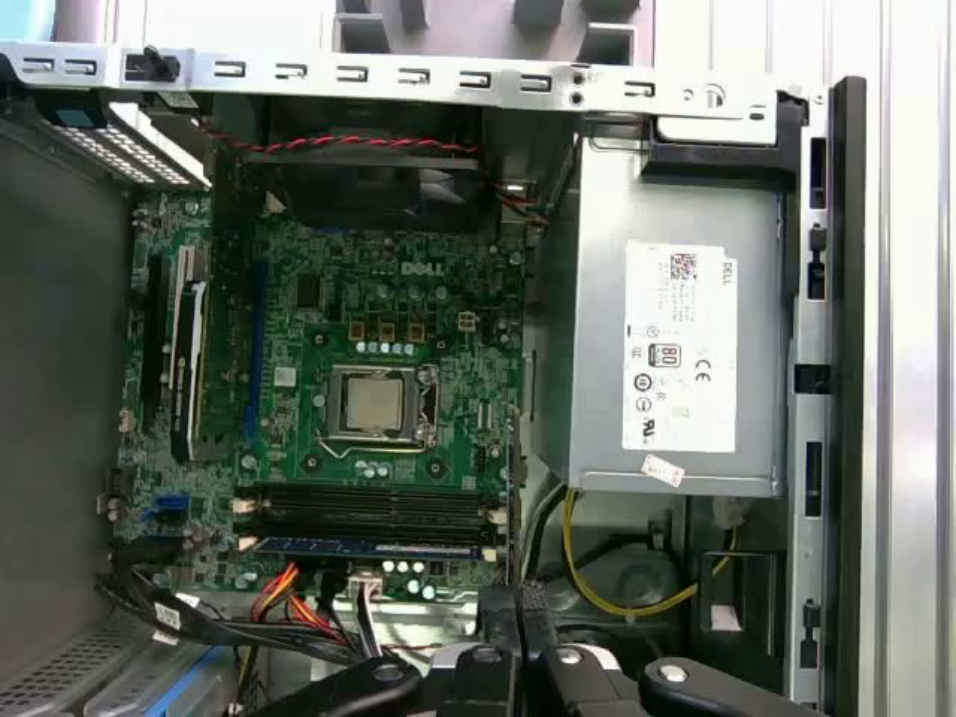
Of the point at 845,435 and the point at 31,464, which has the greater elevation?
point at 845,435

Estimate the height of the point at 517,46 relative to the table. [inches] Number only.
0.0

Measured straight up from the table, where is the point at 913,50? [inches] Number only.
0.0

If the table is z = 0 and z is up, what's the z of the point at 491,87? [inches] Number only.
6.6

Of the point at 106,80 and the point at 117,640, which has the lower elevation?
point at 117,640

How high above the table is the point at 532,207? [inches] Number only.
2.1

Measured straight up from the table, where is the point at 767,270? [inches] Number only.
6.0

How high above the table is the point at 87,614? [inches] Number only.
0.6

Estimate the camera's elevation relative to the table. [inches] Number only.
14.6

